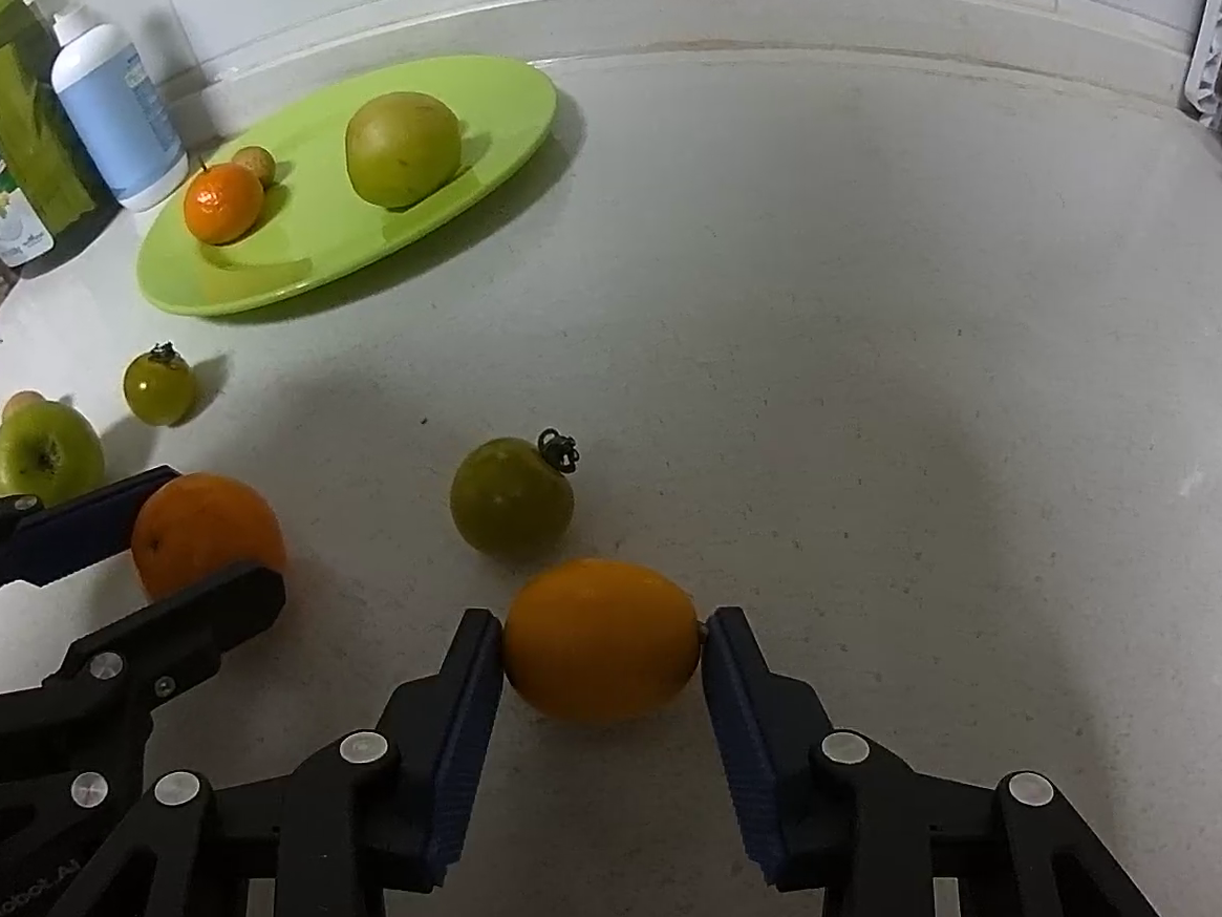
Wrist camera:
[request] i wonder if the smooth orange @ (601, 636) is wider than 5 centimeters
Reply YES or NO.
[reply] NO
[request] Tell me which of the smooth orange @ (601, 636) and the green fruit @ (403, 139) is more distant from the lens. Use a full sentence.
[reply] Between the green fruit @ (403, 139) and the smooth orange @ (601, 636), the one that lies farther from the camera is the green fruit.
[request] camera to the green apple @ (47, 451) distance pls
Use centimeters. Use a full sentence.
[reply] Measured from the camera, the green apple @ (47, 451) is 15.9 centimeters away.
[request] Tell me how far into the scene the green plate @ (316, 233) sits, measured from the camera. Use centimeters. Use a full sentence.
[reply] Measured from the camera, the green plate @ (316, 233) is 25.5 centimeters away.
